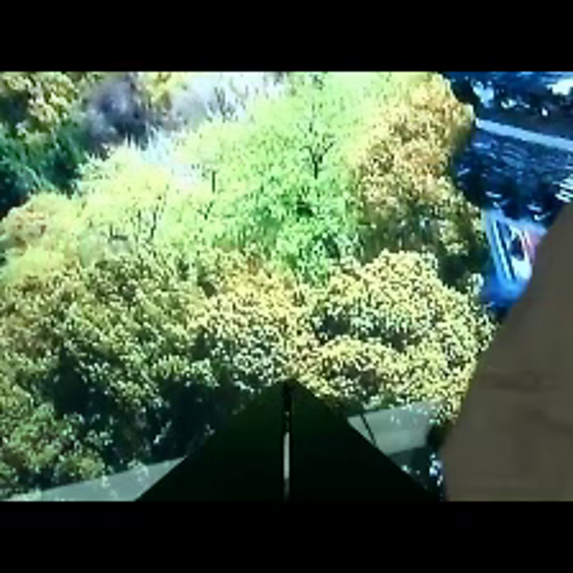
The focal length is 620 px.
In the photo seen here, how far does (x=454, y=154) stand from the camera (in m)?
0.332
